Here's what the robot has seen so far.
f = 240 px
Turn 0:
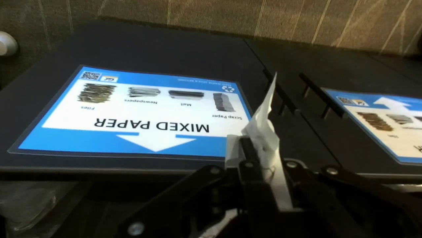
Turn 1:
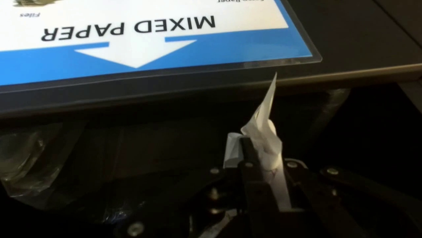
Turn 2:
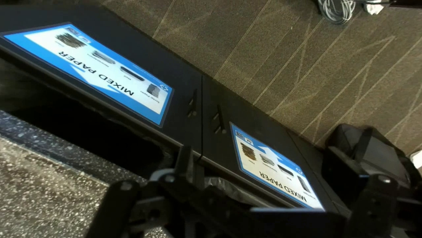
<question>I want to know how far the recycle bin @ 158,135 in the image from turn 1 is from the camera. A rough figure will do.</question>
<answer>58 centimeters</answer>
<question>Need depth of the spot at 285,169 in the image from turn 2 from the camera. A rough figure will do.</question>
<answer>67 centimeters</answer>
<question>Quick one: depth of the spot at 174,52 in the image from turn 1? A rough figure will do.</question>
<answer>20 centimeters</answer>
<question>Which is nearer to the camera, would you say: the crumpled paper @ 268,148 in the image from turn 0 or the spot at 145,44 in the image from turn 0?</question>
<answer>the crumpled paper @ 268,148 in the image from turn 0</answer>
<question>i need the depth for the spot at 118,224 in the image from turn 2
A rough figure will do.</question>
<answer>8 centimeters</answer>
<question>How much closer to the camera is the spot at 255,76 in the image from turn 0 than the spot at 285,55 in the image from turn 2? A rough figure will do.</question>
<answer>55 centimeters</answer>
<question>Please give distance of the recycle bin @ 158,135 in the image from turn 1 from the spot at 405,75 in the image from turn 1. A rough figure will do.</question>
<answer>48 centimeters</answer>
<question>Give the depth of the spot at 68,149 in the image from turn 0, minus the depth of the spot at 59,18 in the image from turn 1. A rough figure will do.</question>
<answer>4 centimeters</answer>
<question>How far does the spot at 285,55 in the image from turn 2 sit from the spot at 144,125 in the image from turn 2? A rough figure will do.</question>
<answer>84 centimeters</answer>
